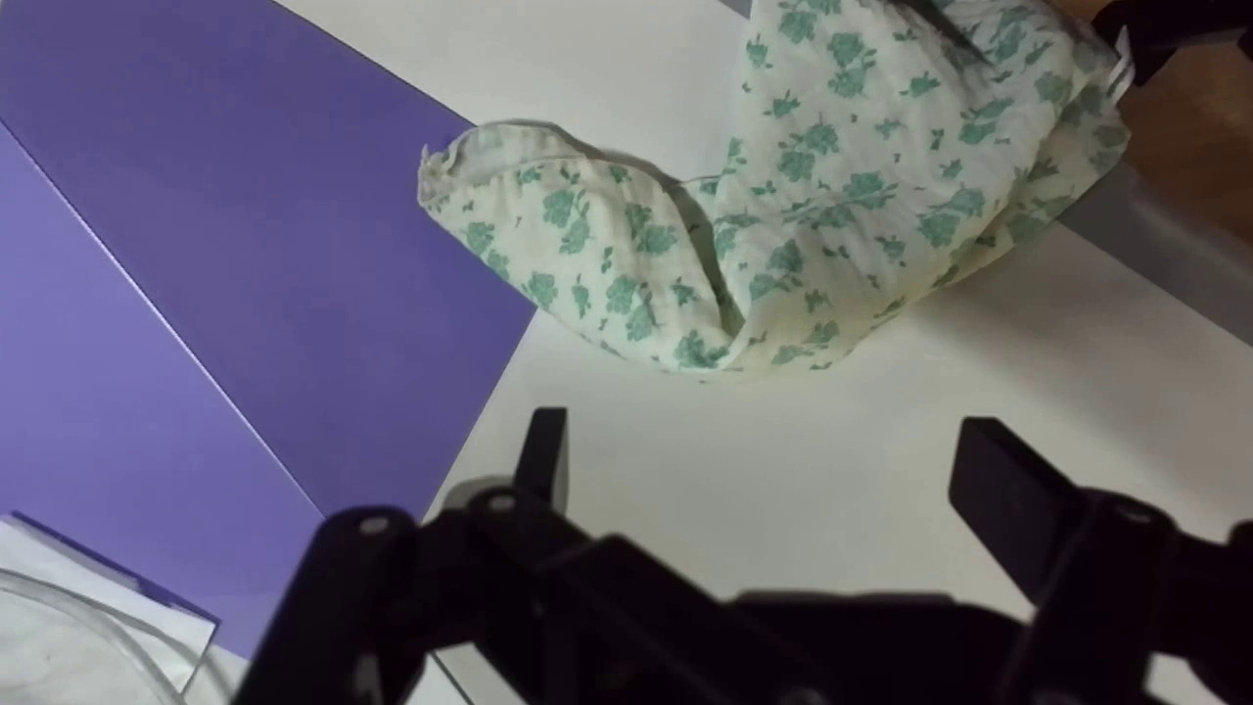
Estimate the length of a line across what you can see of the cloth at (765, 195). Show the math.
Actual span ≈ 25.1 cm
Edge pixels: (532, 300), (1103, 45)
Span in the image = sqrt((1103 - 532)^2 + (300 - 45)^2) = 625 px
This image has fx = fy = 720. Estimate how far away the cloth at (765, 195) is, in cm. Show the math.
Distance from the camera = focal length * actual span / span in the image = 720 * 25.1 / 625 = 28.9 cm
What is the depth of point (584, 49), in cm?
29.5
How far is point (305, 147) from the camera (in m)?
0.315
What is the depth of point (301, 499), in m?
0.371
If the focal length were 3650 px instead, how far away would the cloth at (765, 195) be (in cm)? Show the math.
Distance from the camera = focal length * actual span / span in the image = 3650 * 25.1 / 625 = 146.6 cm
